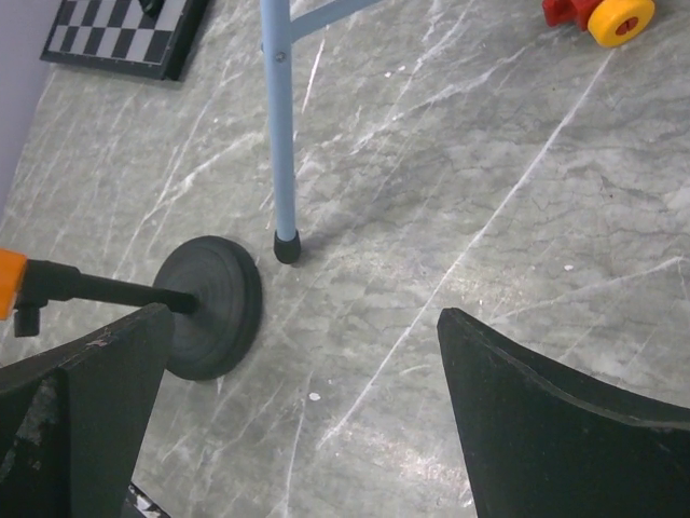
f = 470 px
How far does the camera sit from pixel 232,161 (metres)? 0.398
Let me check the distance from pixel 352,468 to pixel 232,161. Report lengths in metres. 0.261
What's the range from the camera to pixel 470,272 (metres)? 0.272
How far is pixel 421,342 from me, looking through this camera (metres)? 0.279
